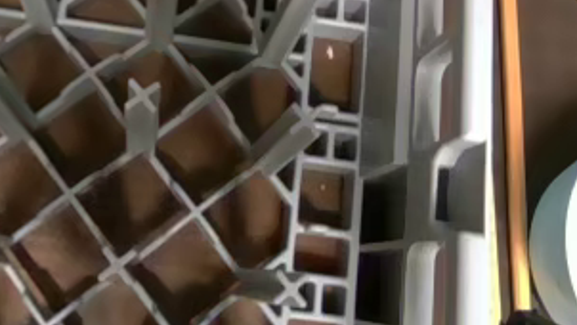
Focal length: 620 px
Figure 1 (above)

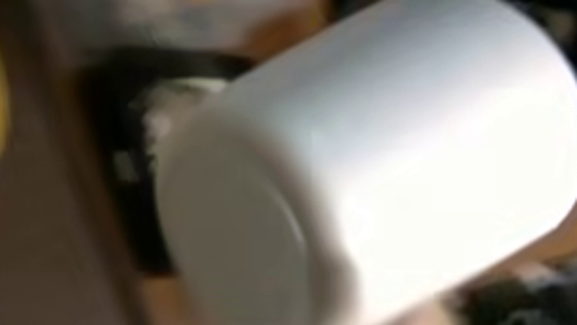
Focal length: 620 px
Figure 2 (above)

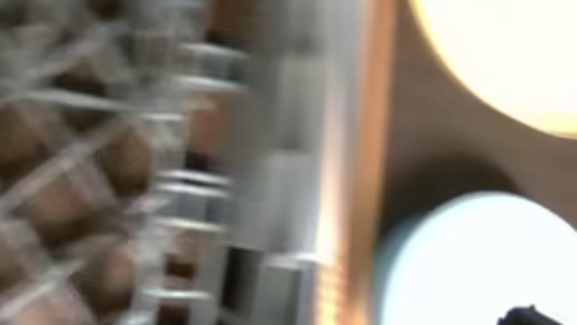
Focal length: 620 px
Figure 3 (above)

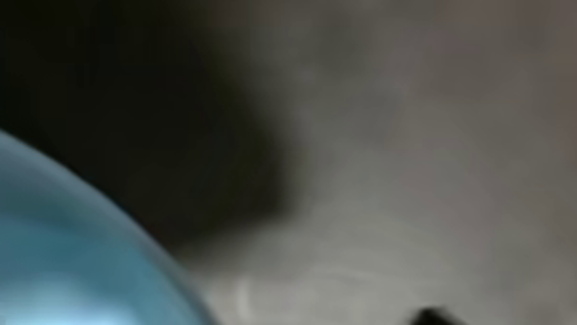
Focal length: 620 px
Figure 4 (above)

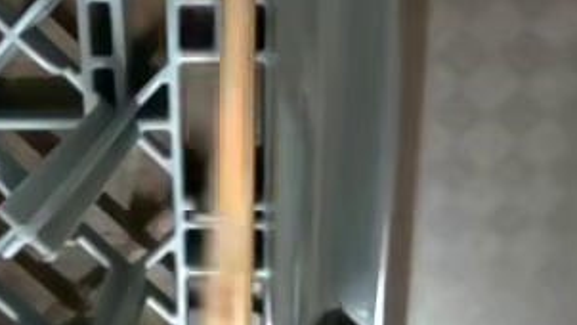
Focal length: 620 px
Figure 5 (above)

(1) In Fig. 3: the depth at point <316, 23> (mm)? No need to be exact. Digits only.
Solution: 242
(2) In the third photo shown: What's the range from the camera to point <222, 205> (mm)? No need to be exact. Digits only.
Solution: 293
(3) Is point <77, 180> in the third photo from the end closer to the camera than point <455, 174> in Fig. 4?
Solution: no
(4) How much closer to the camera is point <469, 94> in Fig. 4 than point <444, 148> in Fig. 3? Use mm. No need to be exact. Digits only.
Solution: 230
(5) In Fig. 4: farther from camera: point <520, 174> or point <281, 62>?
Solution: point <520, 174>
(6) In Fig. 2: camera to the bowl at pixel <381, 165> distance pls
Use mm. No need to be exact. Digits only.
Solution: 127
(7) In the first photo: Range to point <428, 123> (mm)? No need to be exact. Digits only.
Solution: 236
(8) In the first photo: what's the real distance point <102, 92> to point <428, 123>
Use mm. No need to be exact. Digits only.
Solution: 136
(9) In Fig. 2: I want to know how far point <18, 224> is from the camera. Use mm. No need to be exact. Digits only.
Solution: 369
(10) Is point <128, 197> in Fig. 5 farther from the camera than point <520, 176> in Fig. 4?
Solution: yes
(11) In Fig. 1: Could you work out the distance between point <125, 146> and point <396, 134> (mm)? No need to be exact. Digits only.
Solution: 118
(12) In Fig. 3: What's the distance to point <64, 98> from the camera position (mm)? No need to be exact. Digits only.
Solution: 267
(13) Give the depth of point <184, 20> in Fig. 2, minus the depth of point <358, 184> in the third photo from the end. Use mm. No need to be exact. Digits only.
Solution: 281
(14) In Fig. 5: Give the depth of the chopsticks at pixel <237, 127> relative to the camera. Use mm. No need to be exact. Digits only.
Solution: 177
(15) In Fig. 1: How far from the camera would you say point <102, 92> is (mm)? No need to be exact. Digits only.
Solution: 265
